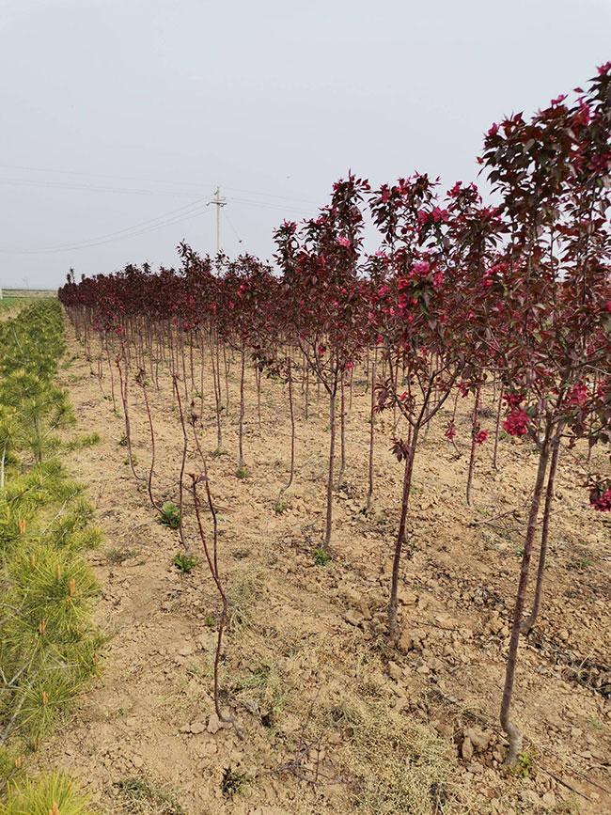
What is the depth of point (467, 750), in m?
2.763
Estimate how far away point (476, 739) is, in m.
2.850
